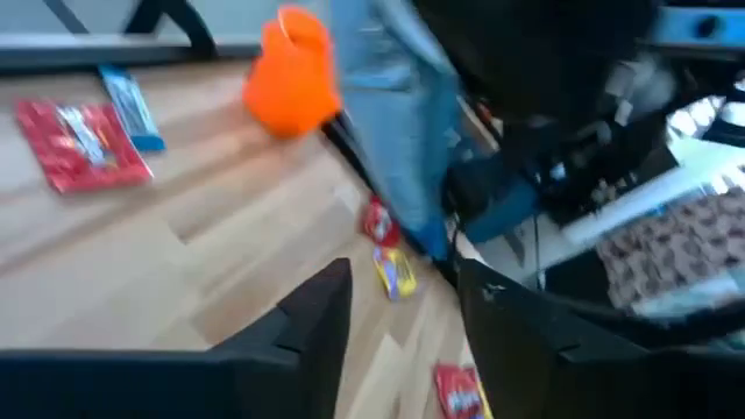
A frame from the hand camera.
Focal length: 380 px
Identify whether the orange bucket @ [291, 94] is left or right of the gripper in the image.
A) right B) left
B) left
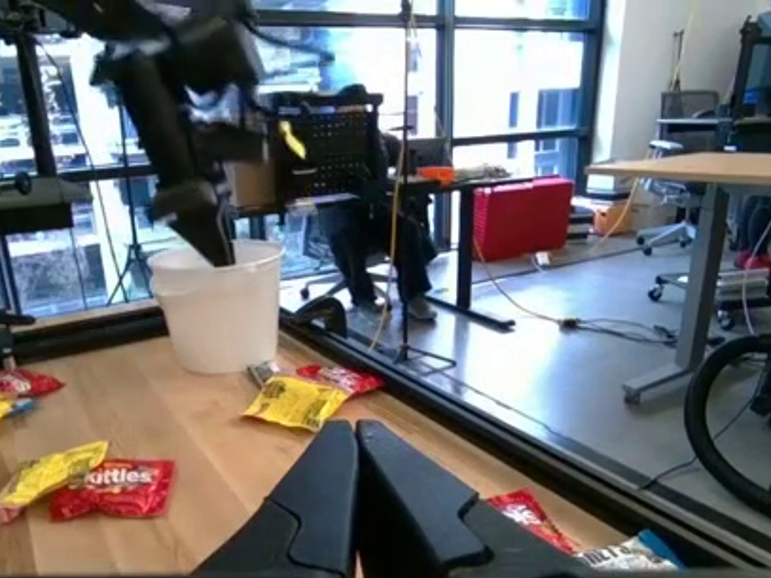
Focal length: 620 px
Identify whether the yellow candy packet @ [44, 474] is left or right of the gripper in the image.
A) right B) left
B) left
